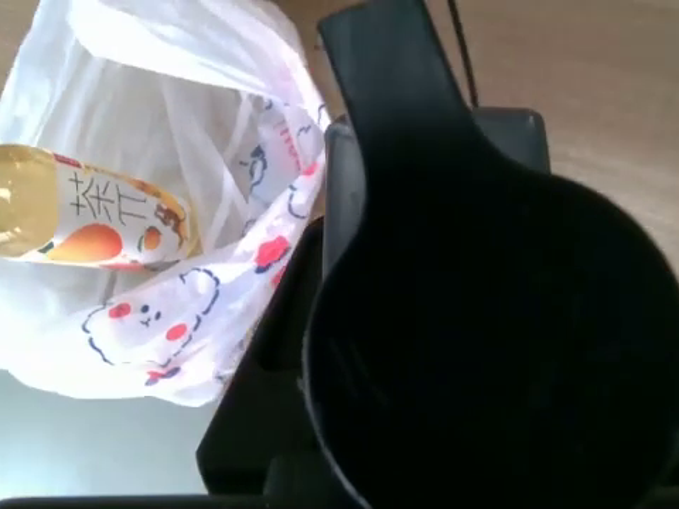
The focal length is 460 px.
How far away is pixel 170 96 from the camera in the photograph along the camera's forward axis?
1.310 ft

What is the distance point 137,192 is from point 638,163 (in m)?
0.328

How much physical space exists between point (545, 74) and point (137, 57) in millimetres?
255

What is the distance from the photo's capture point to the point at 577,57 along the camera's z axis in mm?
300

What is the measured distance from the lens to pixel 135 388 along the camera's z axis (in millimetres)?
327

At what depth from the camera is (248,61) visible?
0.282 meters

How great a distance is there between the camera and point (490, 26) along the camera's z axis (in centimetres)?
32.7

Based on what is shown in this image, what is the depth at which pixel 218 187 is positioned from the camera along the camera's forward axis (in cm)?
37.4

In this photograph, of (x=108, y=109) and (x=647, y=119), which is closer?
(x=647, y=119)

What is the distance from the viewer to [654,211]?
27.3cm

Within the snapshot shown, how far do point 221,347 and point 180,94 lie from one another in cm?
21.7

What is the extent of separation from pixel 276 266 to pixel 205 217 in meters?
0.101

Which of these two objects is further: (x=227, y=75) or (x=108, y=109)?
(x=108, y=109)

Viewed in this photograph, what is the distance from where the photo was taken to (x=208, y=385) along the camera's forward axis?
0.352m

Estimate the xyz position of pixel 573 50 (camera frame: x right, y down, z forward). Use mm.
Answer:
(157, -137, 302)

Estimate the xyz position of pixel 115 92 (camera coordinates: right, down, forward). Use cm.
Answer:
(-17.8, -13.0, 38.5)

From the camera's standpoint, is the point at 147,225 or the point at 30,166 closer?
the point at 30,166

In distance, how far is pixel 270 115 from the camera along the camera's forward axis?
0.365 metres

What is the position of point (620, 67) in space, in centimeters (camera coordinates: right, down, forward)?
(18.2, -12.1, 29.0)

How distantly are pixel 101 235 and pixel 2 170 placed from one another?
0.202 feet

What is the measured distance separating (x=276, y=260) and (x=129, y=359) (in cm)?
11.8
